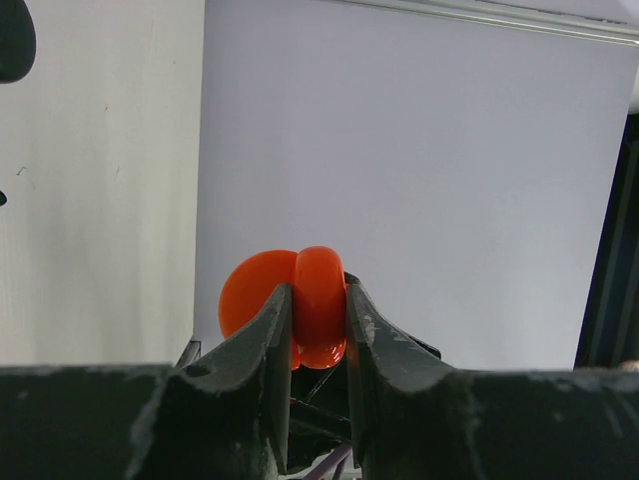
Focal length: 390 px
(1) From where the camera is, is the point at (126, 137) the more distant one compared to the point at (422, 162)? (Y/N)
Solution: N
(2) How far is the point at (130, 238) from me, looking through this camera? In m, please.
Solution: 0.400 meters
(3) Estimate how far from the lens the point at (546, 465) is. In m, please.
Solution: 0.030 meters
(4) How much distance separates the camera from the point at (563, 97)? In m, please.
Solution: 0.834 meters
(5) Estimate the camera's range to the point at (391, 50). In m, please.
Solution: 0.776 meters
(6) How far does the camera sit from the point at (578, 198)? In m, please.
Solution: 0.881 meters
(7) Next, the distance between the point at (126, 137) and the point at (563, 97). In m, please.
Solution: 0.870 meters
